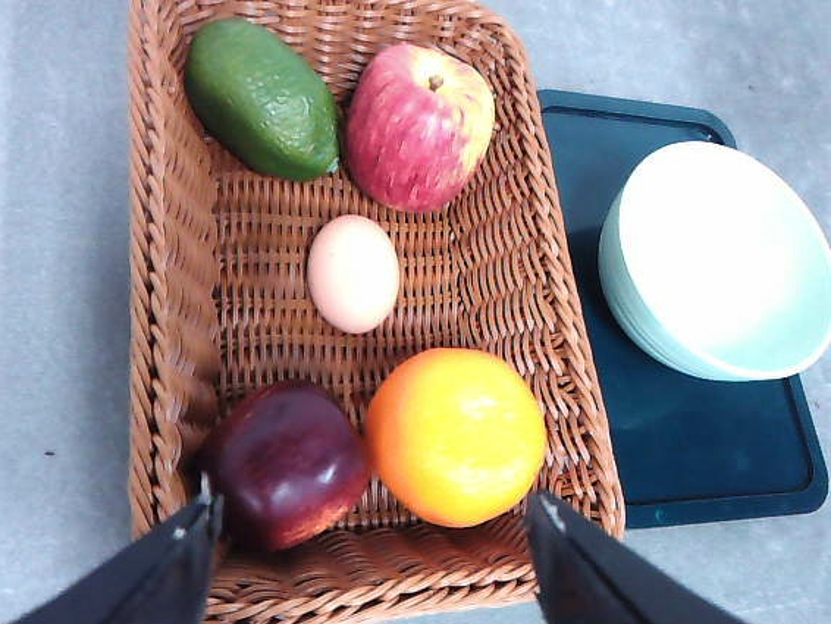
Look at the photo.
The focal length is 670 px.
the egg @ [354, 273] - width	4.3 centimetres
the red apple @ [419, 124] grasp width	6.9 centimetres
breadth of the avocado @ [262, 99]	5.6 centimetres
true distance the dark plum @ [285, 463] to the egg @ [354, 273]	10.0 centimetres
